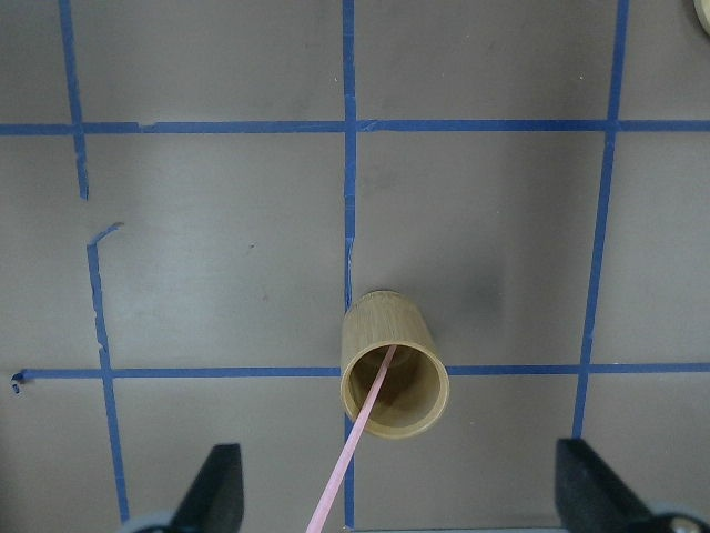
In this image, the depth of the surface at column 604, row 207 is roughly 48.5 cm.
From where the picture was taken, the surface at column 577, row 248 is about 49.4 cm away.
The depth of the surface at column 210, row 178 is 47.5 cm.
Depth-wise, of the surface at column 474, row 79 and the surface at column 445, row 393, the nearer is the surface at column 445, row 393.
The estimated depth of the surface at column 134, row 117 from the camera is 46.2 cm.
